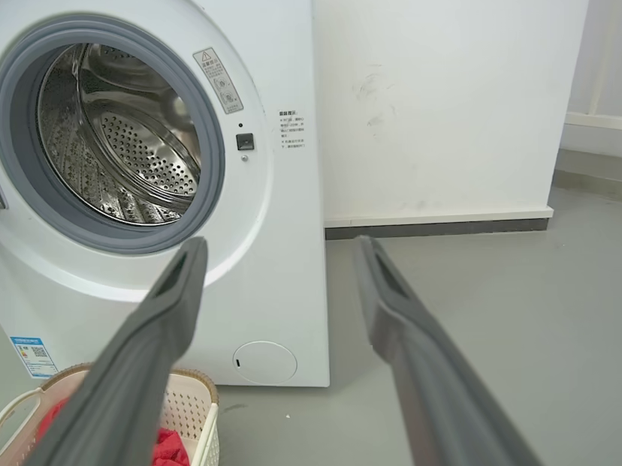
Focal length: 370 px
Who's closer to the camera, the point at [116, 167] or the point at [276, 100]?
the point at [276, 100]

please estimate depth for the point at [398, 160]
about 1083mm

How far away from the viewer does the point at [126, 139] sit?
about 841mm

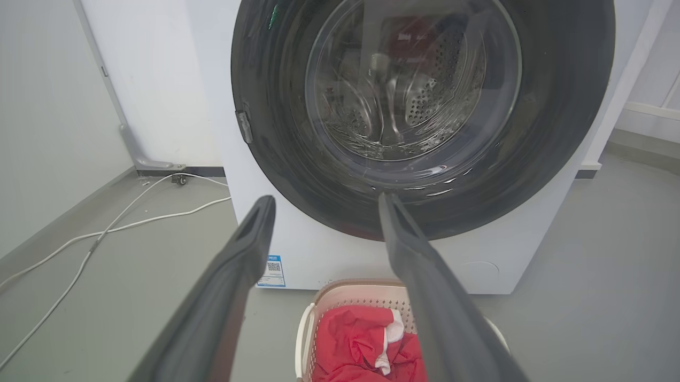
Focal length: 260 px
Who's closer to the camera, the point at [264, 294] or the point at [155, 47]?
the point at [264, 294]

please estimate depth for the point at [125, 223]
about 898mm

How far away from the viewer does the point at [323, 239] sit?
about 531mm

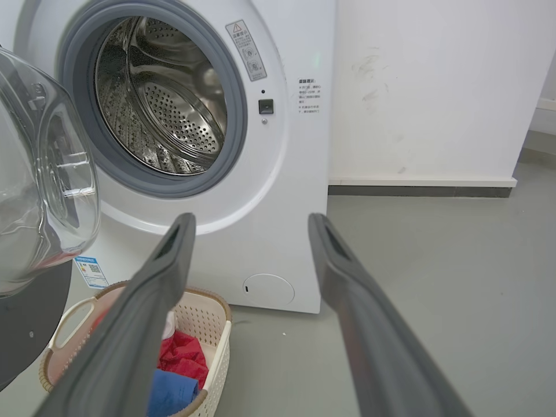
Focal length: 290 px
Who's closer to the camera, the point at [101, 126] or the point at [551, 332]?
the point at [101, 126]

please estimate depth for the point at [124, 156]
about 570mm

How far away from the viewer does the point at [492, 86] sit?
about 897mm

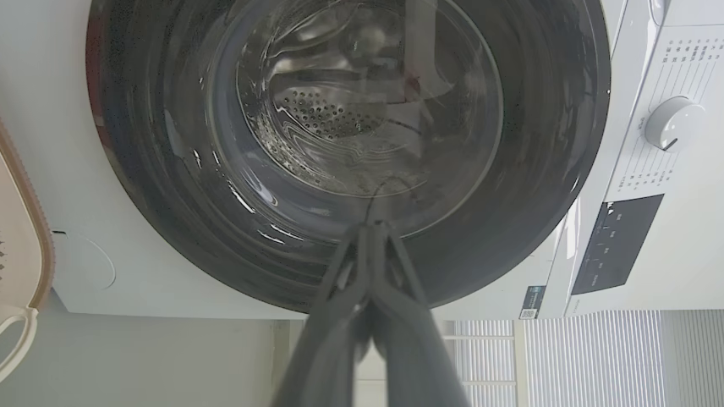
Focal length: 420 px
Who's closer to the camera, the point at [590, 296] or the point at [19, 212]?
the point at [19, 212]

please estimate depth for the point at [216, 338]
about 1212mm

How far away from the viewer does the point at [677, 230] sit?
about 531mm

